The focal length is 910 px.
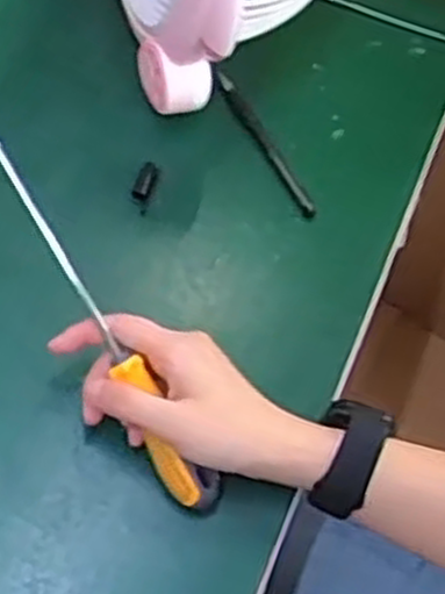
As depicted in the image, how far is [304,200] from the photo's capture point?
0.636m

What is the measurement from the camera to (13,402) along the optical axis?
1.834 feet

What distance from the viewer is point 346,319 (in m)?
0.629

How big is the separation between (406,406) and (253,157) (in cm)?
76.6

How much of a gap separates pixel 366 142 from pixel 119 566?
13.55 inches

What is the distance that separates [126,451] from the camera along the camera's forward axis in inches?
21.43

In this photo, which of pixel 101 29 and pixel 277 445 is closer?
pixel 277 445

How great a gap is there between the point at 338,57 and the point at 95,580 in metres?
0.417

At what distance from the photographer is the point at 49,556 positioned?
1.701 ft

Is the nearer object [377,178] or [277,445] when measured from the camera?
[277,445]

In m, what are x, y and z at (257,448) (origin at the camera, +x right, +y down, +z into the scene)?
(0.019, 0.082, 0.510)

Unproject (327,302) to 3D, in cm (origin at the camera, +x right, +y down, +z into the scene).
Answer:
(7.1, 0.3, 62.8)

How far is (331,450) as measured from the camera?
520mm

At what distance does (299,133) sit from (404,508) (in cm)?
27.8

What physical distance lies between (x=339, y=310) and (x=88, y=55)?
0.876 ft

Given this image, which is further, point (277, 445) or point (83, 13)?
point (83, 13)

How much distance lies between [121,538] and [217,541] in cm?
5.5

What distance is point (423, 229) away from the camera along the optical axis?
1.175 m

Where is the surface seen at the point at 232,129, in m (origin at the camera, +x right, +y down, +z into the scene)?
(0.008, -0.122, 0.660)

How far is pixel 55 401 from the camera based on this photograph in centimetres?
56.1

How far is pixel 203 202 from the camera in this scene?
629 mm
